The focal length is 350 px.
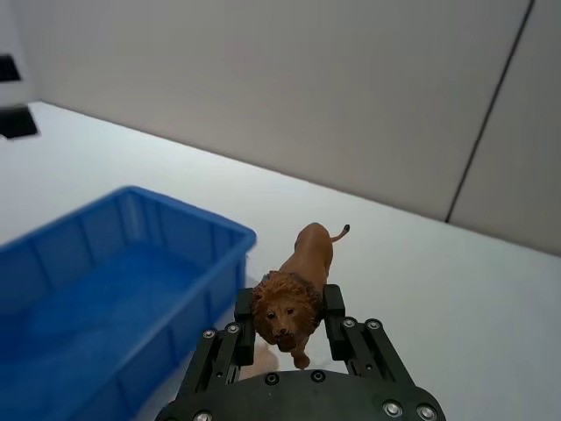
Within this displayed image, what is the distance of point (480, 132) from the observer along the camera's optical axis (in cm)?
44.5

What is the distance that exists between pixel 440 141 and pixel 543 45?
0.147 meters

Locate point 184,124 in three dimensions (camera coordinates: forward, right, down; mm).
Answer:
(679, -186, -170)

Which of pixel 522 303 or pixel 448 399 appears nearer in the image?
pixel 448 399

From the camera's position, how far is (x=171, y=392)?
0.274 m

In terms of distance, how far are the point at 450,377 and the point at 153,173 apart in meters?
0.507

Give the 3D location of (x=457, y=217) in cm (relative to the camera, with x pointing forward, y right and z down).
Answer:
(50.9, 26.4, 0.9)

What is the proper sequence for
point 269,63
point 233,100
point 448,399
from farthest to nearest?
point 233,100 → point 269,63 → point 448,399

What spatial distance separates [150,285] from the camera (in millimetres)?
365

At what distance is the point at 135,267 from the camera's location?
38.3cm

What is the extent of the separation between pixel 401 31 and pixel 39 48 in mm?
789

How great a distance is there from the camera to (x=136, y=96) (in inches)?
27.74

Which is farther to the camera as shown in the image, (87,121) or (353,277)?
(87,121)

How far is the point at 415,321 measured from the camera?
35.2 cm

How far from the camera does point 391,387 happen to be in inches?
4.16

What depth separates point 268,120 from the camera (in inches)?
23.13

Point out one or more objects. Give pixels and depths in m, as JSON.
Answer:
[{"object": "reddish-brown lion doll", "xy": [312, 253], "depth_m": 0.180}]

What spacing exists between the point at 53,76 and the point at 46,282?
675 millimetres
